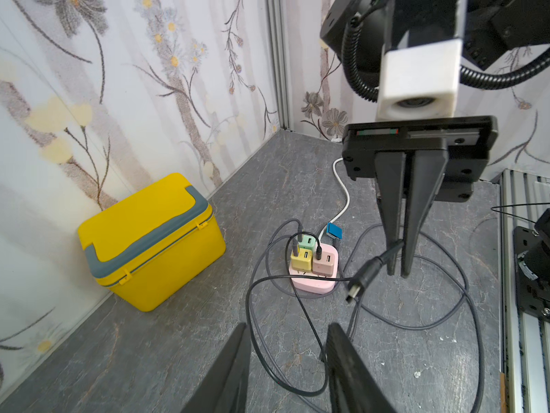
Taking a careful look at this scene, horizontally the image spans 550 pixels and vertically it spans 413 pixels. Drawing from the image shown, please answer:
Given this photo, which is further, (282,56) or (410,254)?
(282,56)

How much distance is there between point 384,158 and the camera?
165mm

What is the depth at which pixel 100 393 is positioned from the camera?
40.3 centimetres

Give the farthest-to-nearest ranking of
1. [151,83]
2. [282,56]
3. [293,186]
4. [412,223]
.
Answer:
[282,56] → [293,186] → [151,83] → [412,223]

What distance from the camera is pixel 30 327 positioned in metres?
0.44

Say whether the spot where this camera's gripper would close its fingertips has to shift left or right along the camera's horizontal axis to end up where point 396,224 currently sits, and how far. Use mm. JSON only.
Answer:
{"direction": "right", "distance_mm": 80}

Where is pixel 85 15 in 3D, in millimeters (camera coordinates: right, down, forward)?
(-310, -293, 388)

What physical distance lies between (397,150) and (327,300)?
366mm

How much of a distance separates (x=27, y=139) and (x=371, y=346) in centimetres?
64.7

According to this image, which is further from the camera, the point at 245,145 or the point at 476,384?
the point at 245,145

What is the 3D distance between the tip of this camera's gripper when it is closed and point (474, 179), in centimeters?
17.7

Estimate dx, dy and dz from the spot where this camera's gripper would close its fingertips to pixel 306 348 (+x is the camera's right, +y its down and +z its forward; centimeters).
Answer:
(5.2, 18.7, 31.4)

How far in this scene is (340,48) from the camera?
0.21 meters

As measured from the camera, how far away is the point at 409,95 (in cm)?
9.9

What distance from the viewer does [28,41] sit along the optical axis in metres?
0.35

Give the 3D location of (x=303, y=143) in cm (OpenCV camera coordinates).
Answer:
(10.5, -21.8, 84.1)

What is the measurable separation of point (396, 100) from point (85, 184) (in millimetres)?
546

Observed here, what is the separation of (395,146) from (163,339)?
49.4cm

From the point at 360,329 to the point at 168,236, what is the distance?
1.256 ft

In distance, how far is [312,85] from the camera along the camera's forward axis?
0.82 m

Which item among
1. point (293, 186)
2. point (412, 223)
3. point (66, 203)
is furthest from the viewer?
point (293, 186)

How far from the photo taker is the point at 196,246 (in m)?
0.47

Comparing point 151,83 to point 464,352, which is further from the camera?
point 151,83

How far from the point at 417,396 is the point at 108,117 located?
0.70 metres

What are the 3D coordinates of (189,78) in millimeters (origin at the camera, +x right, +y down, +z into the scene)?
(-210, -297, 577)

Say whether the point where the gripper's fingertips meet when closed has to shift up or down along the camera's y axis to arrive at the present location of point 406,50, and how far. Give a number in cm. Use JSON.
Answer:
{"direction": "up", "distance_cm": 11.2}

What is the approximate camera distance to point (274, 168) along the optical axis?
75.9 cm
